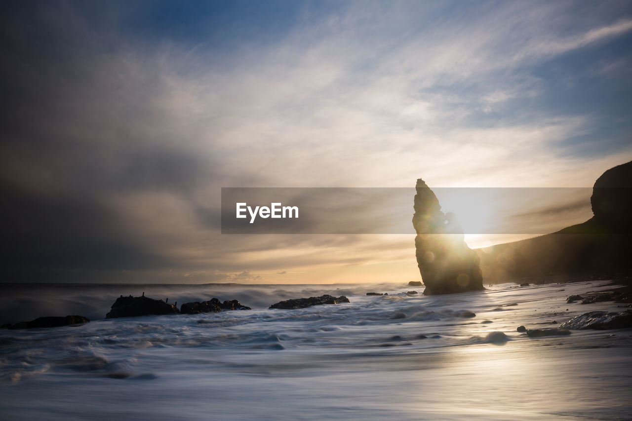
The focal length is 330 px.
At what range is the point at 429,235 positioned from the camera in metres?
36.7

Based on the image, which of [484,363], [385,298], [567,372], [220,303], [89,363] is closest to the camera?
[567,372]

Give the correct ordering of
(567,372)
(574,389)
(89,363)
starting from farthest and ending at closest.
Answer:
(89,363) → (567,372) → (574,389)

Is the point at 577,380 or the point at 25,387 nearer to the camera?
the point at 577,380

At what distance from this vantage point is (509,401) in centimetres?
293

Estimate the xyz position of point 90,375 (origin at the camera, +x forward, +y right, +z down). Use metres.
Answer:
(5.85, -4.01, 2.93)

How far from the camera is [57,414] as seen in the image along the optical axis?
3.53 meters

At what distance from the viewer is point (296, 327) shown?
1318cm

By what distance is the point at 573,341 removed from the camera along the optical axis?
5242 mm

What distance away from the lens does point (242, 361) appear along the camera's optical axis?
7.11 meters

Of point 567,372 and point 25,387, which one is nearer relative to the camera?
point 567,372

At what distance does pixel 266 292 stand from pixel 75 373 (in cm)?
5520

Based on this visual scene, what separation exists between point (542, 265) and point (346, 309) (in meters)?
66.0

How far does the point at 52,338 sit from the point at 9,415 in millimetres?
9270

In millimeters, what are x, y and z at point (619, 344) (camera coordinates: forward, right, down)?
(4531, 4176, 1848)

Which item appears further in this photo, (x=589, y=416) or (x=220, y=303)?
(x=220, y=303)

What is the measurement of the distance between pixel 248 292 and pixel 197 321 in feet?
137

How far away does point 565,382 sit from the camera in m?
3.29

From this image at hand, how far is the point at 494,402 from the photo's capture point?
9.58 ft

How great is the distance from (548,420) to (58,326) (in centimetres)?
1824

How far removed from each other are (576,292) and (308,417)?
1833cm

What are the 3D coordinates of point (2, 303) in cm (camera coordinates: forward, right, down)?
(2878, -2739, 816)

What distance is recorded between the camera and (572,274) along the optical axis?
55312mm
